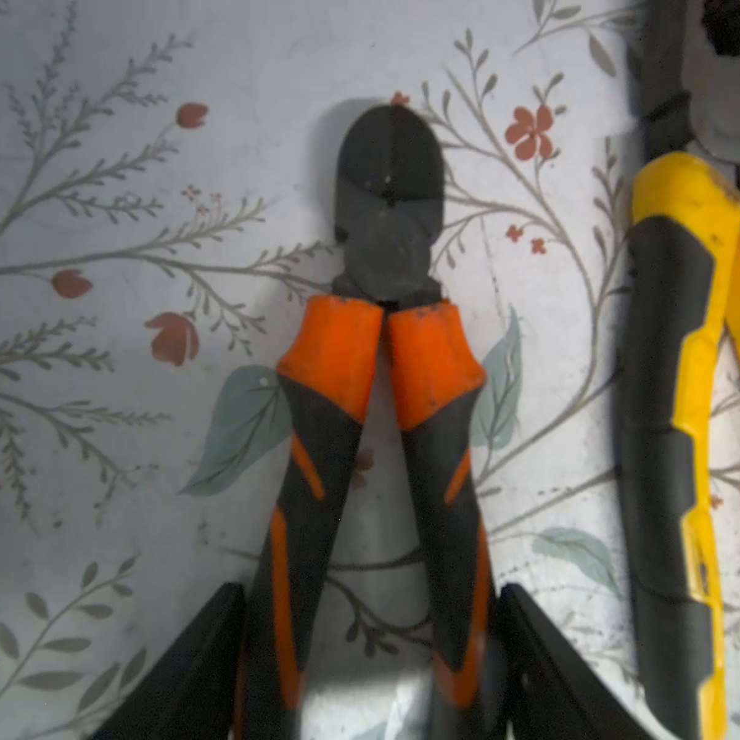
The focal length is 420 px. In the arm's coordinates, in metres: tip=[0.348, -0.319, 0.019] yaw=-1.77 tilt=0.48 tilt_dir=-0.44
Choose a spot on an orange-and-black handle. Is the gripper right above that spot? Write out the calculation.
Orange-and-black handle: pixel (329, 363)
Spot straight below the gripper: (365, 591)
Gap right in the image ≈ -0.010 m
Gap up in the image ≈ 0.052 m
Image right, in the arm's axes = (cos(yaw), sin(yaw)) = (cos(-1.77), sin(-1.77)) = (-0.198, -0.980)
Image up, in the arm's axes = (-sin(yaw), cos(yaw)) = (0.980, -0.198)
Move = gap right * image right + gap up * image up = -0.010 * (-0.198, -0.980) + 0.052 * (0.980, -0.198) = (0.053, 0.000) m
New position = tip + move = (0.348, -0.319) + (0.053, 0.000) = (0.401, -0.319) m
Length of the move = sqrt(0.053^2 + 0.000^2) = 0.053 m
Lined up (within 0.02 m)? 0.053 >= 0.02, so no
